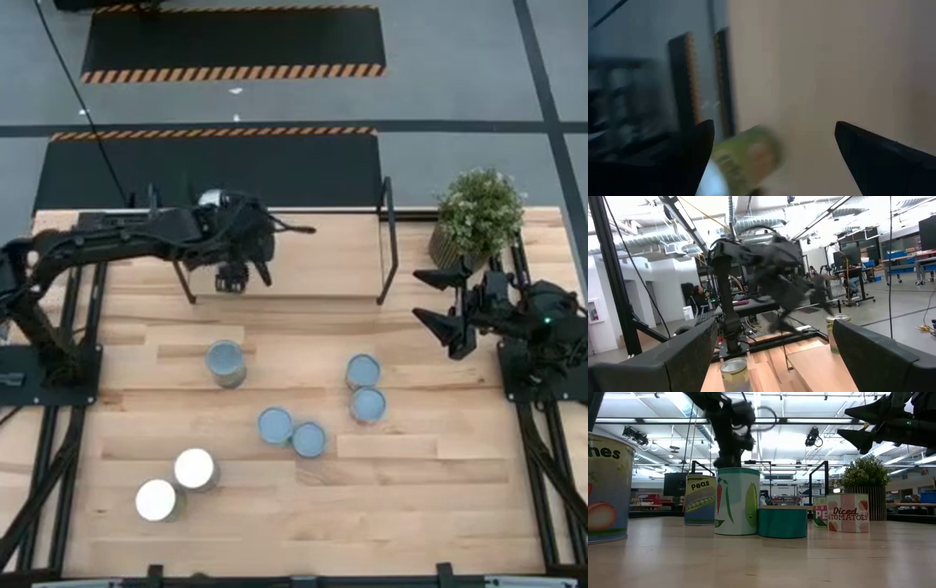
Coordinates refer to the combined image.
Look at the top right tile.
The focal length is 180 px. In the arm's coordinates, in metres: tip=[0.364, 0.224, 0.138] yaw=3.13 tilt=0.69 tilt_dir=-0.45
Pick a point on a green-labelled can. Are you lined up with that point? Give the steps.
Green-labelled can: pixel (750, 158)
Spot straight below the gripper: (827, 112)
Error right in the image ~ -0.063 m
Error up in the image ~ -0.049 m
Image right, in the arm's axes = (cos(yaw), sin(yaw)) = (cos(3.13), sin(3.13)) = (-1.000, 0.012)
Image up, in the arm's axes = (-sin(yaw), cos(yaw)) = (-0.012, -1.000)
Move = error right * image right + error up * image up = -0.063 * (-1.000, 0.012) + (-0.049) * (-0.012, -1.000) = (0.064, 0.048) m
Goal = tip + move = (0.364, 0.224) + (0.064, 0.048) = (0.428, 0.272) m
Length of the move = sqrt(0.064**2 + 0.048**2) = 0.080 m
Lined up (within 0.02 m)? 0.080 >= 0.02, so no
